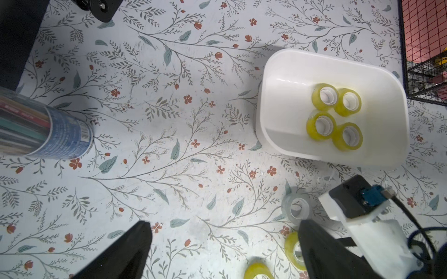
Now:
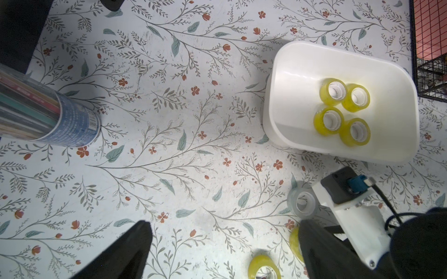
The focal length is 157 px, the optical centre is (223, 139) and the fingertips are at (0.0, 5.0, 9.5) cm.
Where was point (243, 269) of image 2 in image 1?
[239, 277]
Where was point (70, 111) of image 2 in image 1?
[61, 124]
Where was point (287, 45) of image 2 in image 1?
[277, 53]
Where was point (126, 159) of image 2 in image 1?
[119, 169]
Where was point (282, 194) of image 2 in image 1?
[277, 201]
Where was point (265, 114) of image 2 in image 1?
[258, 121]
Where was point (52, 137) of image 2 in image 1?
[42, 151]
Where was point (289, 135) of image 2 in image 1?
[282, 142]
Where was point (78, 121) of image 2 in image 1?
[69, 134]
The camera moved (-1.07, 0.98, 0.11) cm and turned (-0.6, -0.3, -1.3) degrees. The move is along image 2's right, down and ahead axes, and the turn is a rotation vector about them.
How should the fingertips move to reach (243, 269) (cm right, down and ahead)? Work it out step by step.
In image 1: (239, 277)
Lens distortion: small
Without the rotation = (239, 277) rotated by (0.6, 0.3, 1.3) degrees = (237, 275)
Disparity in x = 237 - 243 = -6 px, too small to triangulate
Depth by eye ≈ 25.3 cm
Right of the camera ≈ 3.3 cm
Down from the camera ≈ 19.7 cm
Offset = (right, down, depth) - fingertips = (3.3, 19.7, 25.3) - (0.0, 5.0, 9.5) = (3.3, 14.7, 15.8) cm
Is that point where the fingertips would close? no
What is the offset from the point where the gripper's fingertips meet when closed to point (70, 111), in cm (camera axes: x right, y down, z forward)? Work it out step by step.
In image 1: (61, 124)
Lens distortion: small
Without the rotation = (61, 124) rotated by (0.6, 0.3, 1.3) degrees = (63, 119)
Disparity in y = 119 - 111 = 8 px, too small to triangulate
Depth by eye ≈ 20.8 cm
Right of the camera ≈ -20.3 cm
Down from the camera ≈ -3.4 cm
Offset = (right, down, depth) - fingertips = (-20.3, -3.4, 20.8) - (0.0, 5.0, 9.5) = (-20.3, -8.4, 11.3) cm
Is that point where the fingertips would close? no
